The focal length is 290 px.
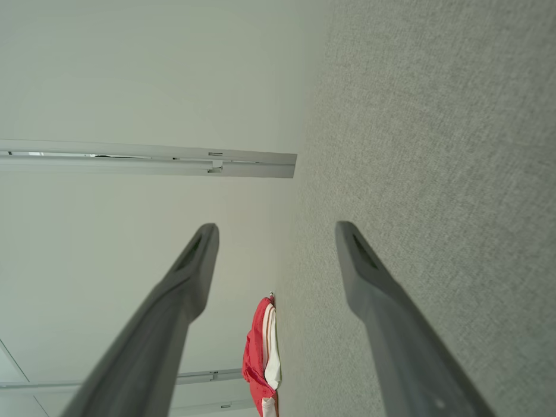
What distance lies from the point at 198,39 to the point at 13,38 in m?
0.366

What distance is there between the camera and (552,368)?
0.109m

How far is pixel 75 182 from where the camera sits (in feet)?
2.365

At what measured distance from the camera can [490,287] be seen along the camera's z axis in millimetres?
131

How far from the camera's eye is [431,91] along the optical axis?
16.2 cm

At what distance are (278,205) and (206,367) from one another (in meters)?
0.858

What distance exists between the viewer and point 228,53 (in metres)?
0.625

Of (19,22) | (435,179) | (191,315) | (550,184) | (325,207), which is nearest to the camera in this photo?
(191,315)

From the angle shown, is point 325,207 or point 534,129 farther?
point 325,207

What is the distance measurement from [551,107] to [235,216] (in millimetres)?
787

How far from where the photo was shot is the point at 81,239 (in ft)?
2.663

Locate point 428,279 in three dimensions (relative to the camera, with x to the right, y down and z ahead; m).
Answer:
(0.083, 0.039, 0.165)

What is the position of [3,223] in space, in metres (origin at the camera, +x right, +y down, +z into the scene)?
(-0.742, 0.042, 0.746)

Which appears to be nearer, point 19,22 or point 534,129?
point 534,129

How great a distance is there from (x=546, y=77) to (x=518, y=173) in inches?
1.43

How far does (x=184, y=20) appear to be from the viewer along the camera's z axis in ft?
1.898

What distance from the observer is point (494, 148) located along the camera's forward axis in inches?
5.03

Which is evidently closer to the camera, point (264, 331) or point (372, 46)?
point (372, 46)

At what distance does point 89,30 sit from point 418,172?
68.7cm

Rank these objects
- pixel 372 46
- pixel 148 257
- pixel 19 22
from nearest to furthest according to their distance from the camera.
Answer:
1. pixel 372 46
2. pixel 19 22
3. pixel 148 257

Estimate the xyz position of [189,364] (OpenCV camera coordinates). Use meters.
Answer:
(-0.370, 0.658, 1.215)

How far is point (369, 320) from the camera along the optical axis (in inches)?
3.10

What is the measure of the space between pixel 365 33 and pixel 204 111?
1.708 ft
